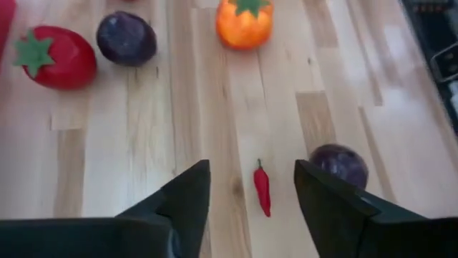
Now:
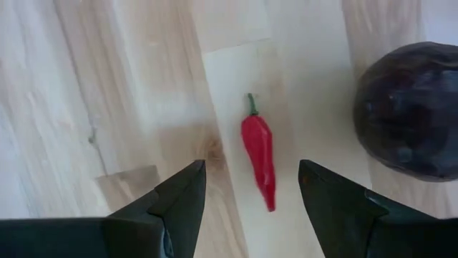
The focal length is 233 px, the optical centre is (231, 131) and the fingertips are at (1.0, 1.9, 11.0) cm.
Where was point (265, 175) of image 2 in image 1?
[264, 198]
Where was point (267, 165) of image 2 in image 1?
[266, 193]
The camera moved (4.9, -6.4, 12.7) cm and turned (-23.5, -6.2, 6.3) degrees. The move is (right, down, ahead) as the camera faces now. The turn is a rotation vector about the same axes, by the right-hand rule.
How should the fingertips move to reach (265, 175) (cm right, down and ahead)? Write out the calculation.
Match in image 1: (264, 198)
Lens distortion: small
With the camera's turn undone = (264, 198) rotated by (23.5, 6.2, -6.3) degrees = (291, 96)
Shift in y = 96 - 175 = -79 px
Pixels from centre = 96 - 131 = -35 px
Depth = (focal length * move down - pixels from centre * move ahead) / shift = (233 * (-6.4) - (-35) * 12.7) / (-79) = (-1491.2 - (-444.5)) / (-79) = -1046.7 / (-79) = 13.2 cm
Right of the camera = (x - centre x) * depth / focal length = (265 - 231) * 13.2 / 233 = 1.9 cm
Down from the camera = (y - centre y) * depth / focal length = (175 - 131) * 13.2 / 233 = 2.5 cm
Offset = (right, down, depth) - fingertips = (1.9, 2.5, 13.2) - (1.0, 1.9, 11.0) = (0.9, 0.6, 2.2) cm
Is that point where the fingertips would close? no
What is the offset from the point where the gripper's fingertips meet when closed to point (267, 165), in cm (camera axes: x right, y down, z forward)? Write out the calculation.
Match in image 1: (266, 193)
Lens distortion: small
With the camera's turn undone = (266, 193) rotated by (23.5, 6.2, -6.3) degrees = (293, 90)
Shift in y = 90 - 165 = -75 px
Pixels from centre = 90 - 131 = -41 px
Depth = (focal length * move down - pixels from centre * move ahead) / shift = (233 * (-6.4) - (-41) * 12.7) / (-75) = (-1491.2 - (-520.7)) / (-75) = -970.5 / (-75) = 12.9 cm
Right of the camera = (x - centre x) * depth / focal length = (267 - 231) * 12.9 / 233 = 2.0 cm
Down from the camera = (y - centre y) * depth / focal length = (165 - 131) * 12.9 / 233 = 1.9 cm
Offset = (right, down, depth) - fingertips = (2.0, 1.9, 12.9) - (1.0, 1.9, 11.0) = (1.0, 0.0, 1.9) cm
Is that point where the fingertips would close? no
